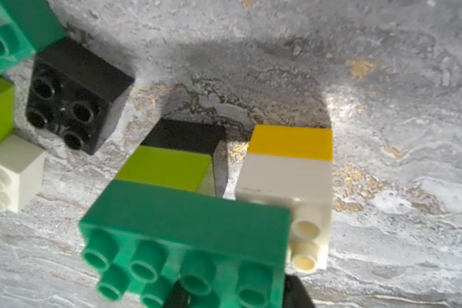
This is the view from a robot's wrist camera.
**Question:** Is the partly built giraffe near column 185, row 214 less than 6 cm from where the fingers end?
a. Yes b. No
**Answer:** a. Yes

